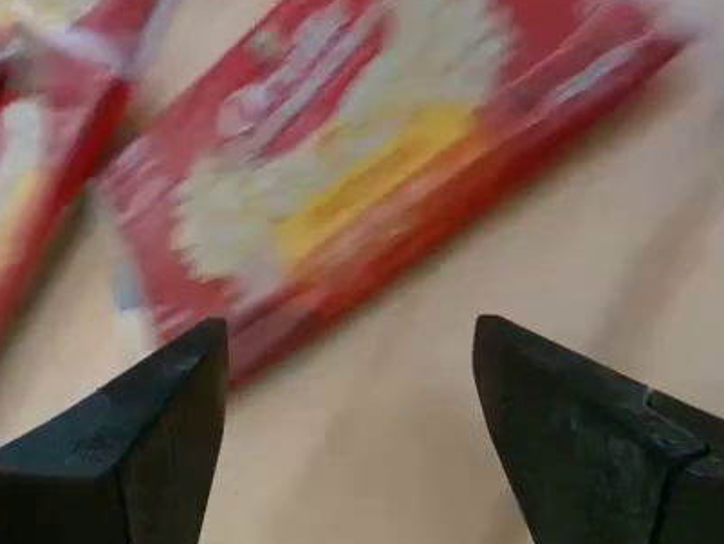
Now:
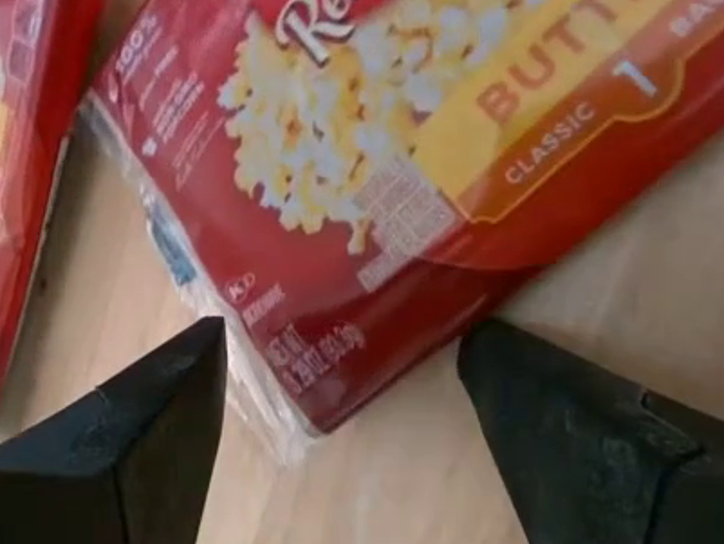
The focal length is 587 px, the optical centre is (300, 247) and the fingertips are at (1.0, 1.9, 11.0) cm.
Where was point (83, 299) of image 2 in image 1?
[59, 318]
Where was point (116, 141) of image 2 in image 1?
[102, 212]
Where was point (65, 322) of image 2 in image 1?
[35, 331]
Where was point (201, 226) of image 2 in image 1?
[147, 269]
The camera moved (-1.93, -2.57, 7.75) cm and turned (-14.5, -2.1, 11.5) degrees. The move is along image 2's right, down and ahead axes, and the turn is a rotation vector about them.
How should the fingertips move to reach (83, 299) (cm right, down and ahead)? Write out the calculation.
Same point in image 1: (59, 318)
Lens distortion: small
Without the rotation = (59, 318) rotated by (14.5, 2.1, -11.5) degrees = (89, 213)
Shift in y = 213 - 299 = -86 px
Pixels from centre = 213 - 247 = -34 px
Depth = (focal length * move down - pixels from centre * move ahead) / shift = (587 * (-2.57) - (-34) * 7.75) / (-86) = (-1508.59 - (-263.5)) / (-86) = -1245.09 / (-86) = 14.5 cm
Right of the camera = (x - centre x) * depth / focal length = (83 - 300) * 14.5 / 587 = -5.4 cm
Down from the camera = (y - centre y) * depth / focal length = (299 - 247) * 14.5 / 587 = 1.3 cm
Offset = (right, down, depth) - fingertips = (-5.4, 1.3, 14.5) - (1.0, 1.9, 11.0) = (-6.4, -0.6, 3.5) cm
Between the fingers? no
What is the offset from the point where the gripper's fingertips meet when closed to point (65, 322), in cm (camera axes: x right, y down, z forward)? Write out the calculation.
Same point in image 1: (35, 331)
Lens distortion: small
Without the rotation = (35, 331) rotated by (14.5, 2.1, -11.5) degrees = (71, 230)
Shift in y = 230 - 322 = -92 px
Pixels from centre = 230 - 247 = -17 px
Depth = (focal length * move down - pixels from centre * move ahead) / shift = (587 * (-2.57) - (-17) * 7.75) / (-92) = (-1508.59 - (-131.75)) / (-92) = -1376.84 / (-92) = 15.0 cm
Right of the camera = (x - centre x) * depth / focal length = (65 - 300) * 15.0 / 587 = -6.0 cm
Down from the camera = (y - centre y) * depth / focal length = (322 - 247) * 15.0 / 587 = 1.9 cm
Offset = (right, down, depth) - fingertips = (-6.0, 1.9, 15.0) - (1.0, 1.9, 11.0) = (-7.0, 0.0, 4.0) cm
Between the fingers? no
